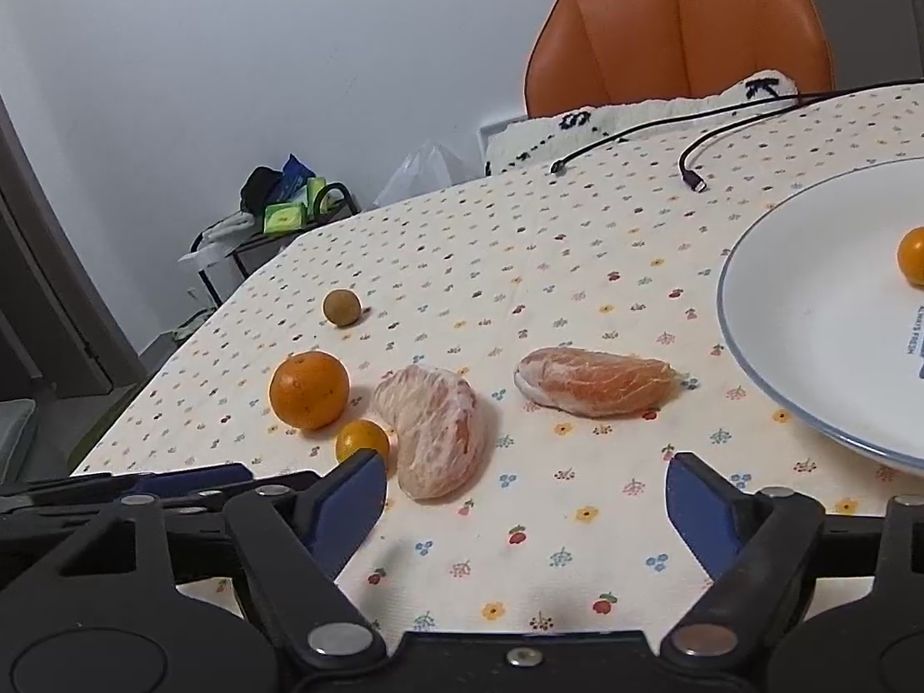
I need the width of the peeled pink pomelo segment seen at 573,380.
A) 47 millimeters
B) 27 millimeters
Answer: B
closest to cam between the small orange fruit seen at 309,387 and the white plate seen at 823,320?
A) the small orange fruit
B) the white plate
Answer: B
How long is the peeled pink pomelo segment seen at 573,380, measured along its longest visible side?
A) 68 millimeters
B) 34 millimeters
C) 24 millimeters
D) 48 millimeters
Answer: A
